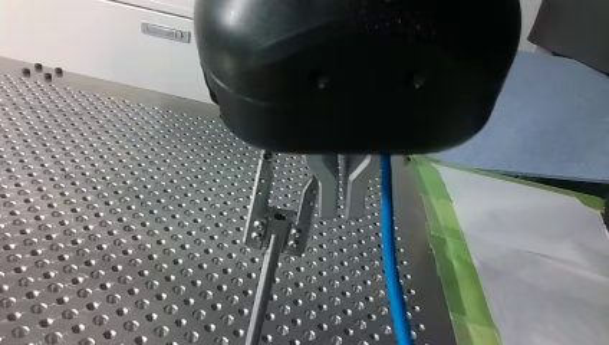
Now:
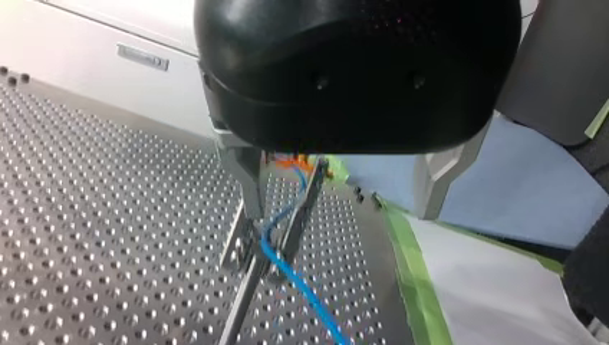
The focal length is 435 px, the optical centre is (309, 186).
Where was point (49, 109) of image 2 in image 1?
[84, 100]
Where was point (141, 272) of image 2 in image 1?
[184, 246]
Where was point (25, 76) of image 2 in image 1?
[58, 71]
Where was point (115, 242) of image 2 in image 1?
[158, 221]
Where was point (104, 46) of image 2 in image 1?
[128, 26]
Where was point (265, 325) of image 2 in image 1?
[299, 284]
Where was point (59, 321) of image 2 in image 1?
[117, 296]
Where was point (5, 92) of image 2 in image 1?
[42, 89]
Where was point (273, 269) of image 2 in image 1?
[291, 242]
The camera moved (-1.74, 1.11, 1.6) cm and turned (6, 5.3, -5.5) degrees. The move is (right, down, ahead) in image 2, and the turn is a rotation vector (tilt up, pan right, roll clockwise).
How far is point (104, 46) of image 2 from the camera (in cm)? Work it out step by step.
Same point in image 1: (128, 26)
Lens distortion: small
Without the rotation = (128, 26) rotated by (-6, -5.3, 5.5) degrees = (101, 52)
Disparity in y = 52 - 46 = 6 px, too small to triangulate
Depth ~ 103.5 cm
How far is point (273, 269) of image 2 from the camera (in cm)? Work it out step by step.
Same point in image 1: (291, 242)
Lens distortion: small
Without the rotation = (291, 242) rotated by (-6, -5.3, 5.5) degrees = (242, 286)
Disparity in x = 242 - 273 = -31 px
Pixels from centre = 242 - 309 = -67 px
Depth = (focal length * move right - pixels from centre * move ahead) / disparity = (435 * (-1.74) - (-67) * 1.6) / (-31) = (-756.9 - (-107.2)) / (-31) = -649.7 / (-31) = 21.0 cm
